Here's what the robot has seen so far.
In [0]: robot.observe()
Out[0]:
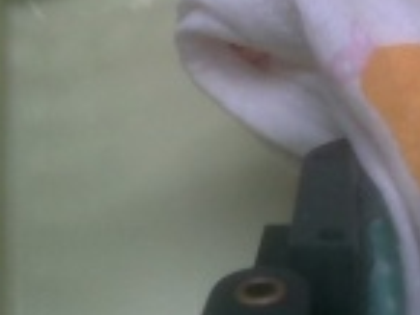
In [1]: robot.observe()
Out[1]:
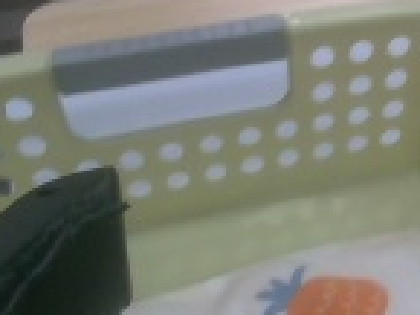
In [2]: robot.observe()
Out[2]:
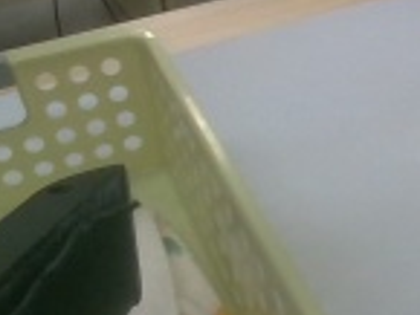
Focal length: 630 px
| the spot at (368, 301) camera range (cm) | 28 |
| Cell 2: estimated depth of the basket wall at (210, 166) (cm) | 25 |
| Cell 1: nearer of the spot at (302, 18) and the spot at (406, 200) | spot at (302, 18) |
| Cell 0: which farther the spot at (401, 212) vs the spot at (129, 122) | spot at (129, 122) |
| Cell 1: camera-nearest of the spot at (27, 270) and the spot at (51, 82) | spot at (27, 270) |
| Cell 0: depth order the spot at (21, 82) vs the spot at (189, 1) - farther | spot at (21, 82) |
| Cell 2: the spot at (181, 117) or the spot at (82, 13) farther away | spot at (82, 13) |
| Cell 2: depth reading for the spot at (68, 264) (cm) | 8 |
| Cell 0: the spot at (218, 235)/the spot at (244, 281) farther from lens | spot at (218, 235) |
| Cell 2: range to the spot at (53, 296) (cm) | 8 |
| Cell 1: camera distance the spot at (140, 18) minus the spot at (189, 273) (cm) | 16 |
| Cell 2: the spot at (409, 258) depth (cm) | 29 |
